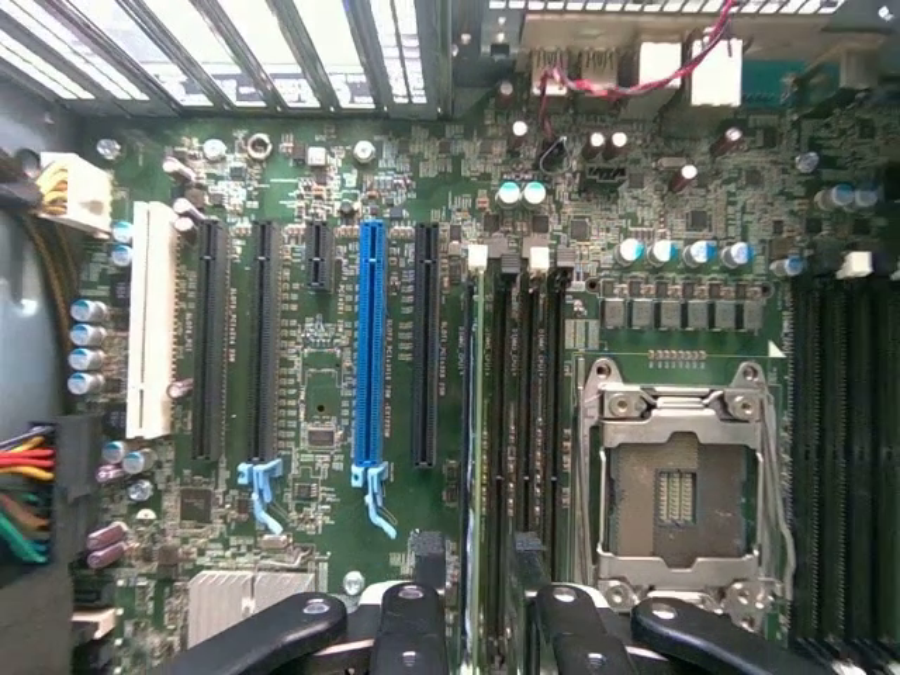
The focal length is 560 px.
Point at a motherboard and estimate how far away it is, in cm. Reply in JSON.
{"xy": [404, 345], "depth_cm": 21.2}
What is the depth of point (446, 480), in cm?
21.0
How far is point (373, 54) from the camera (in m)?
0.17
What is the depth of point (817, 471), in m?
0.21
